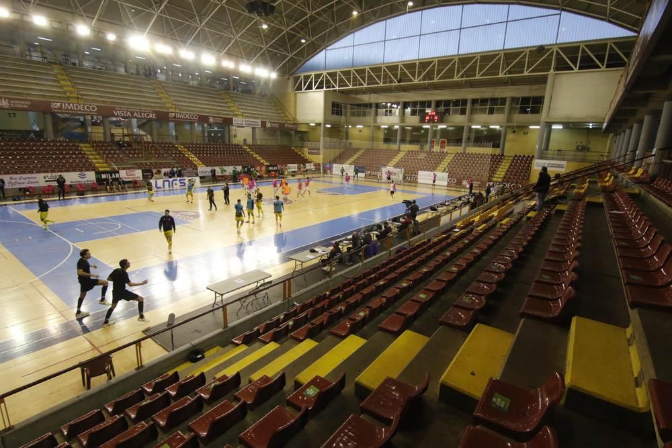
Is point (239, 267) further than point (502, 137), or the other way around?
point (502, 137)

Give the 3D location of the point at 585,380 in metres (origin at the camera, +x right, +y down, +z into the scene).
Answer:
(1.93, 1.21, 2.64)

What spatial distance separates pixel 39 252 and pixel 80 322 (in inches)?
262

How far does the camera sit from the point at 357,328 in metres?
5.68

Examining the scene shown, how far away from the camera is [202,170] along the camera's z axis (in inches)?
1254

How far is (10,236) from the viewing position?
14.0m

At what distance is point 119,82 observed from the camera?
34.1 meters

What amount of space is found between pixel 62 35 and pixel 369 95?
108 feet

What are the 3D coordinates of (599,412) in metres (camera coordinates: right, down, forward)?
(1.94, 1.38, 2.52)

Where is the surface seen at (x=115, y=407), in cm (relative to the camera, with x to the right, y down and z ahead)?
(-296, 247, 461)

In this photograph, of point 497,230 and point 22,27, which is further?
point 22,27

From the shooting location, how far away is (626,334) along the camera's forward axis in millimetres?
3334

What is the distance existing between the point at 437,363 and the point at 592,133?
41.8 metres

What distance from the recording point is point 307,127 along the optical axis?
1929 inches

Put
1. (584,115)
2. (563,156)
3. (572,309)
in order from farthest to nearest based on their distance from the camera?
(563,156) → (584,115) → (572,309)

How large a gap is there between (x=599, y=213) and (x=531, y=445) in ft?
39.3

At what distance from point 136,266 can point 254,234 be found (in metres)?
5.25

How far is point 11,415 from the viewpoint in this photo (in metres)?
5.12

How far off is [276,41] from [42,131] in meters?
26.1

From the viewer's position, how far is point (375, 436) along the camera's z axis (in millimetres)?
2592

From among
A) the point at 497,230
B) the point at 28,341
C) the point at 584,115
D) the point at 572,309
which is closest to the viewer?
the point at 572,309

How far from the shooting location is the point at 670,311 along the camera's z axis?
323 cm

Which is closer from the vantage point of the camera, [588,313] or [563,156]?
[588,313]
